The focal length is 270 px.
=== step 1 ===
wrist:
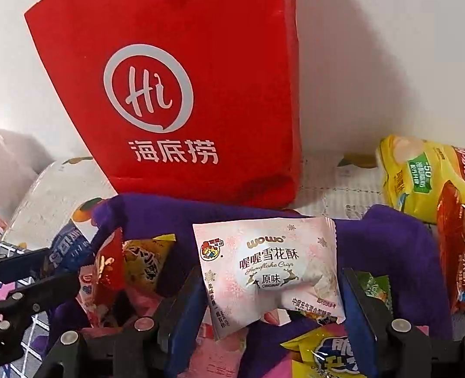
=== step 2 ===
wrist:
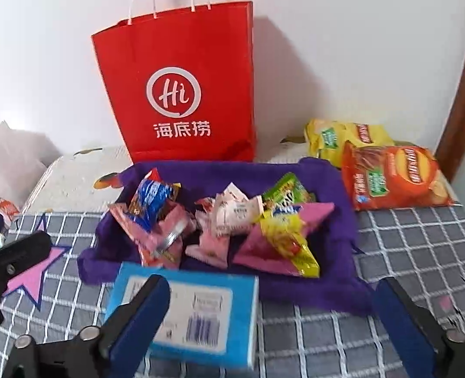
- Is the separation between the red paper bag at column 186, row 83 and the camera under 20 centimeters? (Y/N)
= N
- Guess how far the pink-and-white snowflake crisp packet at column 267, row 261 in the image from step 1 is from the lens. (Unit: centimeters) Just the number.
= 10.0
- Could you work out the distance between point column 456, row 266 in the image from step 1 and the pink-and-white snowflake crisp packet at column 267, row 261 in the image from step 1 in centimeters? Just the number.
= 18.5
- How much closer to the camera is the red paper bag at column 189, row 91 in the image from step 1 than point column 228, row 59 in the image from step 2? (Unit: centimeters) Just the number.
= 14.0
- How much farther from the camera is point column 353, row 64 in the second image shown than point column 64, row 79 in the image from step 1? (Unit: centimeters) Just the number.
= 22.9
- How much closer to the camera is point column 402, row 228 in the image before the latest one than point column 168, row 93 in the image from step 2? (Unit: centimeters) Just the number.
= 17.2
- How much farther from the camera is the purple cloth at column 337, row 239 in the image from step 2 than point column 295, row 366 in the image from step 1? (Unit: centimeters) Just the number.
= 16.9
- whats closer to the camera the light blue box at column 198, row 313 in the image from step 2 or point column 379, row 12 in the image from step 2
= light blue box at column 198, row 313 in the image from step 2
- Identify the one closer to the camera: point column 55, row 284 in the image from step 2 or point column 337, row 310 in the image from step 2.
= point column 337, row 310 in the image from step 2
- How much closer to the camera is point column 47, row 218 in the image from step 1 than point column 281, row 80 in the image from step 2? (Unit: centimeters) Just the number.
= 11.3
